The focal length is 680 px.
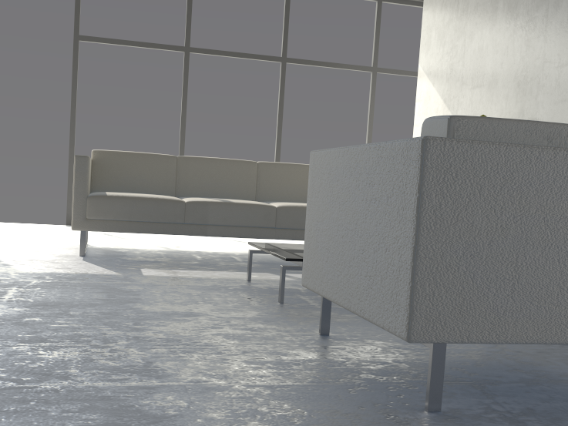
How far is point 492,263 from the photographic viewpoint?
1488 mm

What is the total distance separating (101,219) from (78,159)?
0.37m

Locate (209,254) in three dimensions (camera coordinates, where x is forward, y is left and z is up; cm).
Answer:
(456, 50, -28)

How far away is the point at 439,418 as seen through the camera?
1.45m

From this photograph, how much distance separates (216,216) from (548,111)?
7.04ft

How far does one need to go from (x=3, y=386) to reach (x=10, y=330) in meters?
0.56

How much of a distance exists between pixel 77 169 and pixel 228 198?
1.18 meters

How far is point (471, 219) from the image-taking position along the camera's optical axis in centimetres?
147

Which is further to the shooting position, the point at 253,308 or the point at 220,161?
the point at 220,161

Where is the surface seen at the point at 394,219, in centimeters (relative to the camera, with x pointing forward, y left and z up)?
(155, -25, -1)

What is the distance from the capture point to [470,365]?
1944 millimetres

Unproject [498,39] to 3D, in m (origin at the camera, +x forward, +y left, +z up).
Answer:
(4.90, -1.50, 1.21)

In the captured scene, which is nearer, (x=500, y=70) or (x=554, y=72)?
(x=554, y=72)

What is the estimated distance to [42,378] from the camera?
1527 millimetres

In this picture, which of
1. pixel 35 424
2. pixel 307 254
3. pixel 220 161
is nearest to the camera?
pixel 35 424

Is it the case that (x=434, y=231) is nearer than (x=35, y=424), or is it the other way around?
(x=35, y=424)

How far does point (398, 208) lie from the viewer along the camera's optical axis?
5.01ft

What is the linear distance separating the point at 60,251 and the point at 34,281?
1.27 metres

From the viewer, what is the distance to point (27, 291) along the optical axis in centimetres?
266

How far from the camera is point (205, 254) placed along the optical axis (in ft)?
14.9

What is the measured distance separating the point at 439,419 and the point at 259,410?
383mm

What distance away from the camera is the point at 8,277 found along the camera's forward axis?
9.77 feet

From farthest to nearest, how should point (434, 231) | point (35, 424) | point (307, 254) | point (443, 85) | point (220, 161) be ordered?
point (443, 85), point (220, 161), point (307, 254), point (434, 231), point (35, 424)
